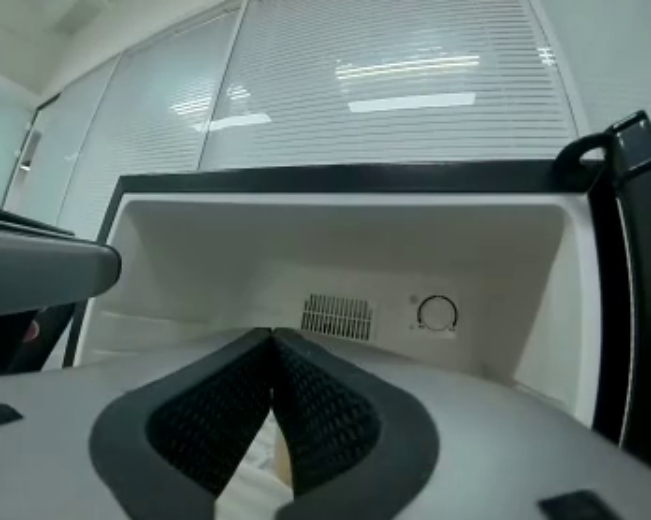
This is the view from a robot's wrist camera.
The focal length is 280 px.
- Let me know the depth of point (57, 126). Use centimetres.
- 155.1 cm
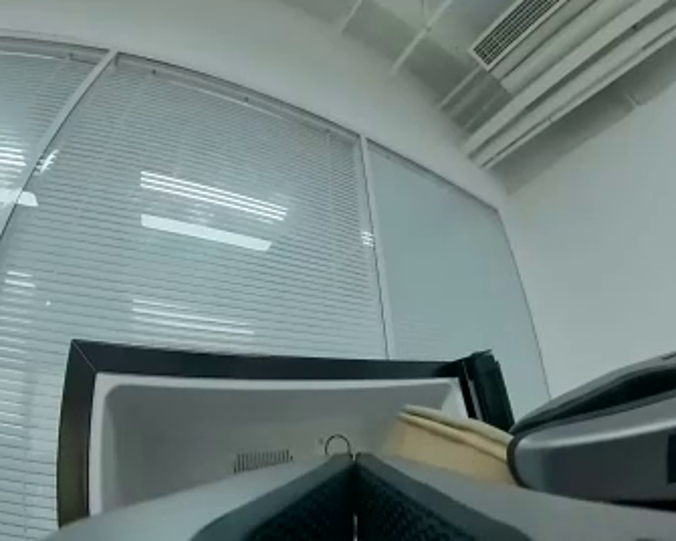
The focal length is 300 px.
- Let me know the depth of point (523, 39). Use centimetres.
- 133.5 cm
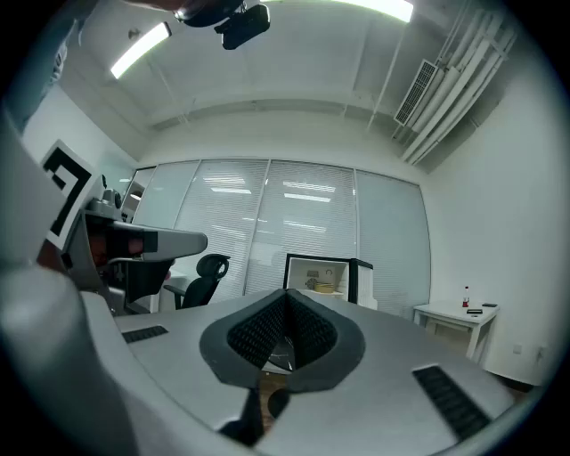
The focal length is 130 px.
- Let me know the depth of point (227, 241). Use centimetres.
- 140.2 cm
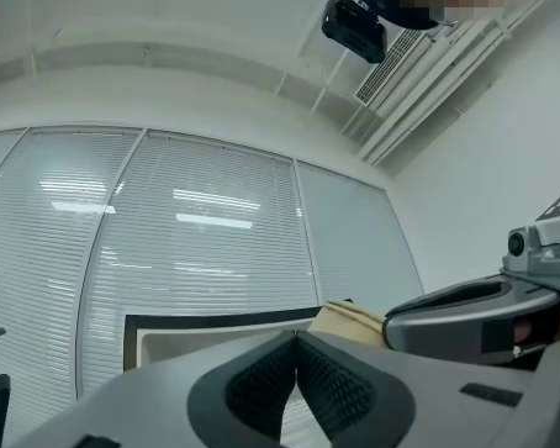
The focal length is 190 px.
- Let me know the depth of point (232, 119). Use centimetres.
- 144.9 cm
